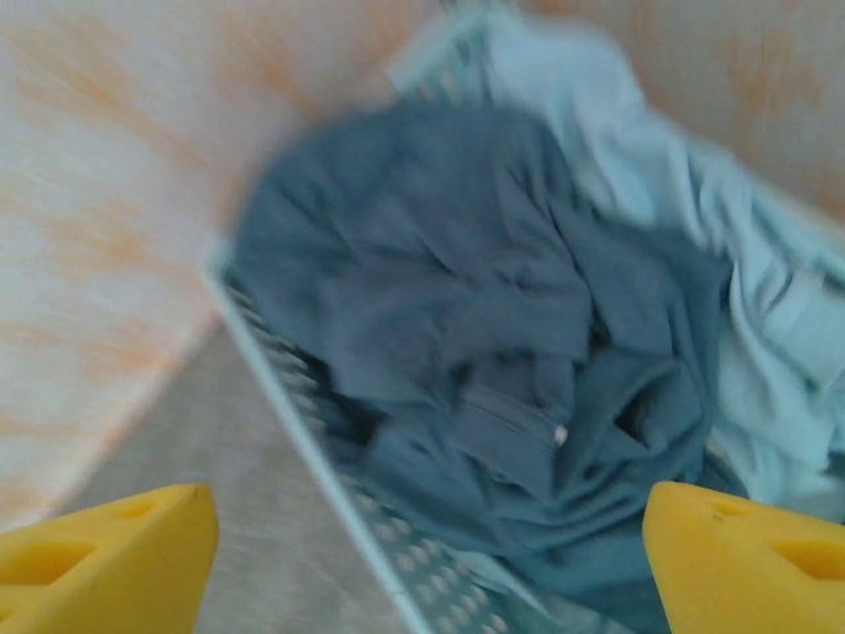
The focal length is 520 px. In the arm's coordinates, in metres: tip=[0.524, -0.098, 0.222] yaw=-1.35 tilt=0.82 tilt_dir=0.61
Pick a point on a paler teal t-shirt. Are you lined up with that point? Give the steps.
Paler teal t-shirt: at (754, 276)
Where the gripper would land if it went straight down: (541, 485)
Gap right in the image ~ 0.082 m
Gap up in the image ~ 0.073 m
Image right, in the arm's axes = (cos(yaw), sin(yaw)) = (cos(-1.35), sin(-1.35)) = (0.219, -0.976)
Image up, in the arm's axes = (-sin(yaw), cos(yaw)) = (0.976, 0.219)
Move = gap right * image right + gap up * image up = 0.082 * (0.219, -0.976) + 0.073 * (0.976, 0.219) = (0.089, -0.064) m
Goal = tip + move = (0.524, -0.098) + (0.089, -0.064) = (0.613, -0.162) m
Distance to move = sqrt(0.089**2 + (-0.064)**2) = 0.110 m
Lined up (within 0.02 m)? 0.110 >= 0.02, so no
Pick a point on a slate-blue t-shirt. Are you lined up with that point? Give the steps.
Slate-blue t-shirt: at (490, 345)
Where the gripper would land if it went straight down: (541, 485)
Gap right in the image ~ -0.019 m
Gap up in the image ~ 0.057 m
Image right, in the arm's axes = (cos(yaw), sin(yaw)) = (cos(-1.35), sin(-1.35)) = (0.219, -0.976)
Image up, in the arm's axes = (-sin(yaw), cos(yaw)) = (0.976, 0.219)
Move = gap right * image right + gap up * image up = -0.019 * (0.219, -0.976) + 0.057 * (0.976, 0.219) = (0.051, 0.031) m
Goal = tip + move = (0.524, -0.098) + (0.051, 0.031) = (0.575, -0.067) m
Distance to move = sqrt(0.051**2 + 0.031**2) = 0.060 m
Lined up (within 0.02 m)? 0.060 >= 0.02, so no
